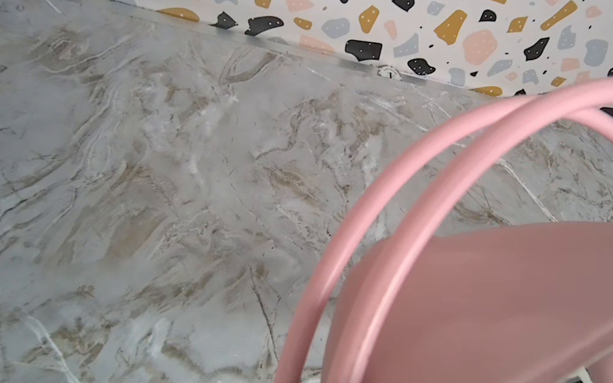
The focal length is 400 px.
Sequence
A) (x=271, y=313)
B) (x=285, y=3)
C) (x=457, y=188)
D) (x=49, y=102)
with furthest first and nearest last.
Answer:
(x=285, y=3) > (x=49, y=102) > (x=271, y=313) > (x=457, y=188)

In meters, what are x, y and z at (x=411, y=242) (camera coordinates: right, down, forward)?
(0.020, 0.009, 0.074)

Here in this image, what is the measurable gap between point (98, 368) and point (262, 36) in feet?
1.395

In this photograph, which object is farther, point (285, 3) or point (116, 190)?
point (285, 3)

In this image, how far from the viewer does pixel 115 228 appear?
0.389m

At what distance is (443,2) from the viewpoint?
1.764 feet

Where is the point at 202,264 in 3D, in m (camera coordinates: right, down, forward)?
(-0.097, 0.066, 0.395)

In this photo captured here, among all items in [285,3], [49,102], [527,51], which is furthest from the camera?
[527,51]

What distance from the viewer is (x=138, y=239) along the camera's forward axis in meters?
0.390

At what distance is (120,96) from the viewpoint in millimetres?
454

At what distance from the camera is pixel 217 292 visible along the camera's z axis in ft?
1.269

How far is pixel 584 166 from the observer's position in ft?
2.065

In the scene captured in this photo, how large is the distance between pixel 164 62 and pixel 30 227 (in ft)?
0.722

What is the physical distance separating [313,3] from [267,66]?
0.101 m

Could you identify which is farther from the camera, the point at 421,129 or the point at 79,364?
the point at 421,129

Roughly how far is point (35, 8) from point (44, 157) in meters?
0.184

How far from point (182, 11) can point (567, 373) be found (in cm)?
58.2

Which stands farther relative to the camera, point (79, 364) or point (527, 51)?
point (527, 51)

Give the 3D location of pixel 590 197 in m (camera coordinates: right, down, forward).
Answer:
(0.445, 0.010, 0.598)

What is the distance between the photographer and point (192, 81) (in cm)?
48.9

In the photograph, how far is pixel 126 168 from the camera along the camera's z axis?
0.419 m

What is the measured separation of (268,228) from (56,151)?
213mm

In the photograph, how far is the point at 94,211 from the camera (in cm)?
39.1
